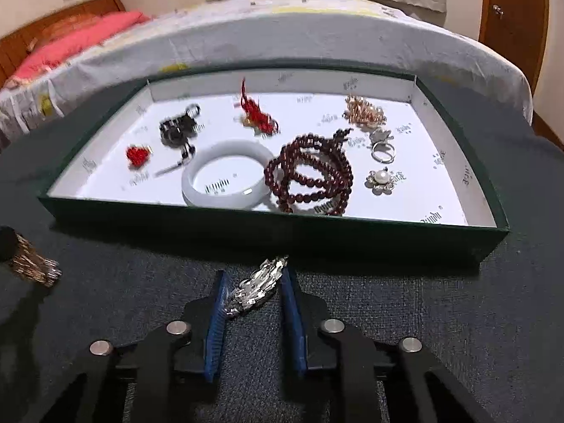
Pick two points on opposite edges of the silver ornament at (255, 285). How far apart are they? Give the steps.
Real span ≈ 1.5 cm
Opposite edges: (248, 277), (267, 299)
Span in the image = √((267 − 248)² + (299 − 277)²) = 29 px
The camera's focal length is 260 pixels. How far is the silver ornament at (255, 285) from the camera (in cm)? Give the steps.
Depth = focal length × real span / span in the image = 260 × 1.5 / 29 = 13.4 cm
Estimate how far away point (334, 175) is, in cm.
16.0
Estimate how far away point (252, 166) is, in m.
0.190
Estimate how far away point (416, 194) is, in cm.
15.5
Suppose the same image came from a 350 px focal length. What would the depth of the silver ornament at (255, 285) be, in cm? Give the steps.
Depth = focal length × real span / span in the image = 350 × 1.5 / 29 = 18.1 cm
